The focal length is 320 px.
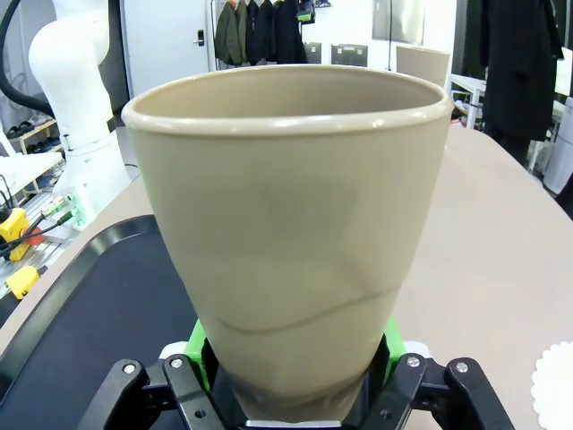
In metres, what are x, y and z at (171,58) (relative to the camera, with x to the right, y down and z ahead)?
(-1.428, -2.020, 3.389)

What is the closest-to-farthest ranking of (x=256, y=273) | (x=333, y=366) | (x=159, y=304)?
(x=256, y=273) < (x=333, y=366) < (x=159, y=304)

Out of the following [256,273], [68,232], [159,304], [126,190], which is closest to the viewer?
[256,273]

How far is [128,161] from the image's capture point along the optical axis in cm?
269.0

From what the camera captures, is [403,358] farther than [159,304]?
No

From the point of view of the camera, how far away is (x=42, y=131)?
7.384ft

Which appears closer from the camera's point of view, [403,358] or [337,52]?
[403,358]

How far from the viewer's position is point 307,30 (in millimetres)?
3149

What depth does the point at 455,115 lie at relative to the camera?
2602 millimetres

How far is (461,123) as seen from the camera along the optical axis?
8.255 feet

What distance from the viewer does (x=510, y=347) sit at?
18.2 cm

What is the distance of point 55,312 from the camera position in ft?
0.687

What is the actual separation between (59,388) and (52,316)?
71 millimetres

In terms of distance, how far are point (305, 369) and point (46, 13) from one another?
376.3cm

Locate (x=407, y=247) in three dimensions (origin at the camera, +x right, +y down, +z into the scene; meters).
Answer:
(0.028, 0.005, 0.074)

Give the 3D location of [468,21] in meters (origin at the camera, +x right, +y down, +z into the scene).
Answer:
(1.986, -2.262, 2.704)

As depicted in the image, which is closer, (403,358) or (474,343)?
(403,358)

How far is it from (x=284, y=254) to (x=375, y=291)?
2.8 centimetres

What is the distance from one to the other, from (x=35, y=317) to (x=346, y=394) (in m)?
0.236

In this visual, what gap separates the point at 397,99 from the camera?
89 millimetres

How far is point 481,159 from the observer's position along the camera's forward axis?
45.7cm

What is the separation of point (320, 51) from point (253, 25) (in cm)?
80.1

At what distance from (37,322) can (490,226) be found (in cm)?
43.6
